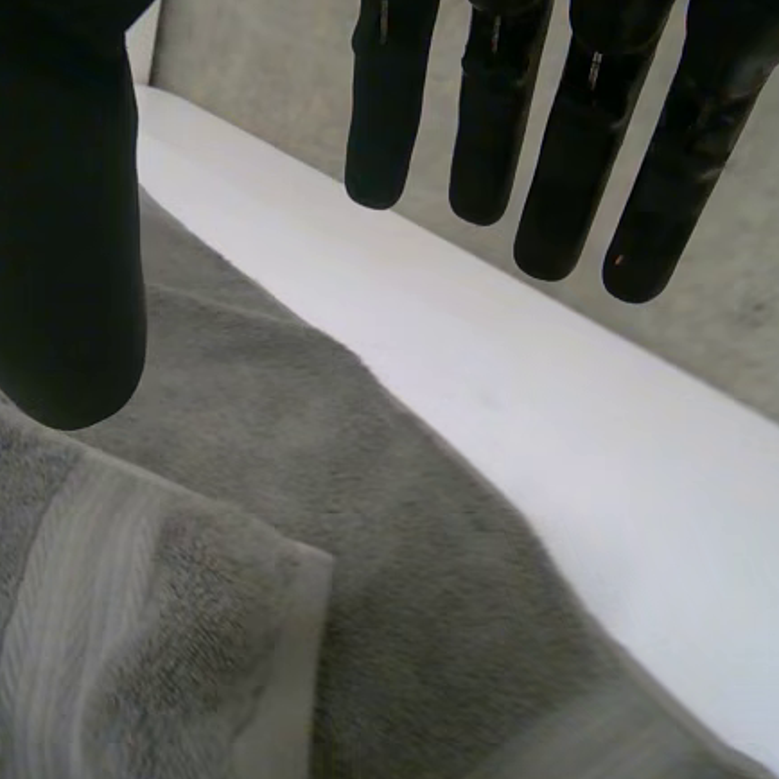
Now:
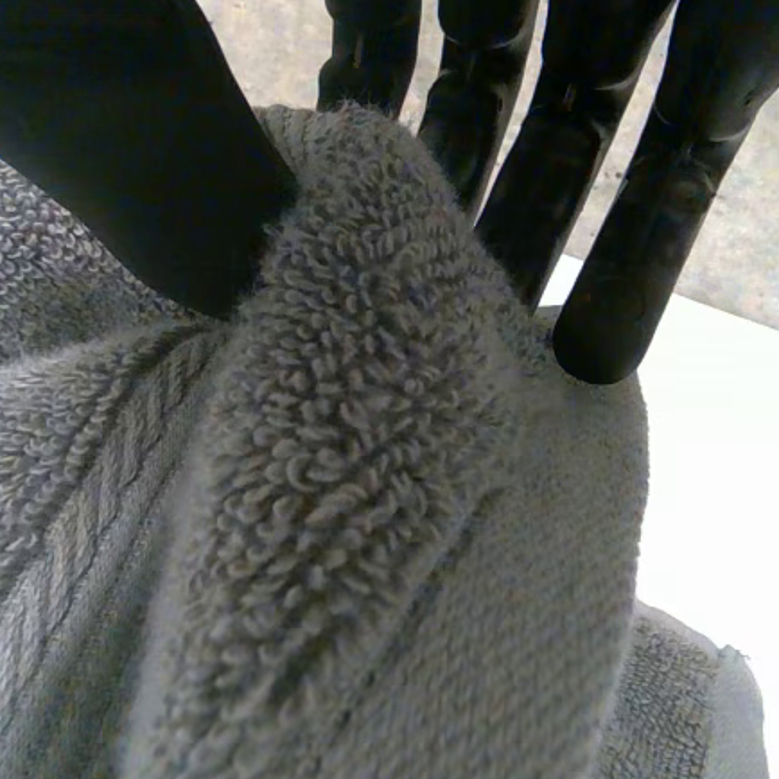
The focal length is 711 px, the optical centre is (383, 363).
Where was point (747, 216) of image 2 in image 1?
out of view
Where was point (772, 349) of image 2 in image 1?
out of view
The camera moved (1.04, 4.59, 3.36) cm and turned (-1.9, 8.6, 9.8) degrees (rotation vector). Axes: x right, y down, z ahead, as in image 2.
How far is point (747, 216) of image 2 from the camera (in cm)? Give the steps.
Same point in image 1: out of view, so can't triangulate
Depth by eye ≈ 56.0 cm
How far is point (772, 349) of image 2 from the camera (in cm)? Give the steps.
Same point in image 1: out of view, so can't triangulate
Depth by eye ≈ 54.5 cm
